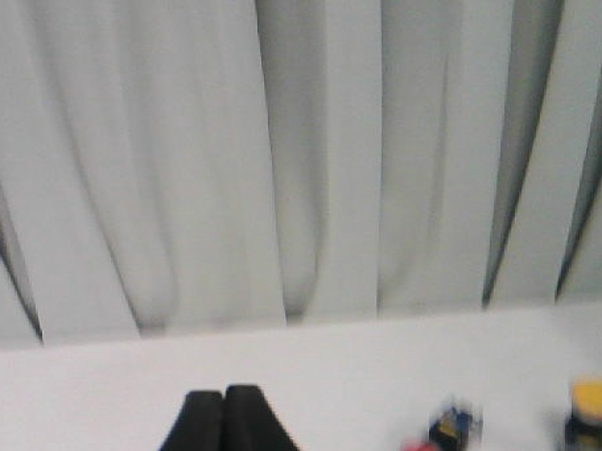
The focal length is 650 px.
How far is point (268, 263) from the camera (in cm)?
67.3
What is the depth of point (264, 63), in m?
0.572
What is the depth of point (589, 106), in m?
0.584
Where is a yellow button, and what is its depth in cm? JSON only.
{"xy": [598, 398], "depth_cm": 48.4}
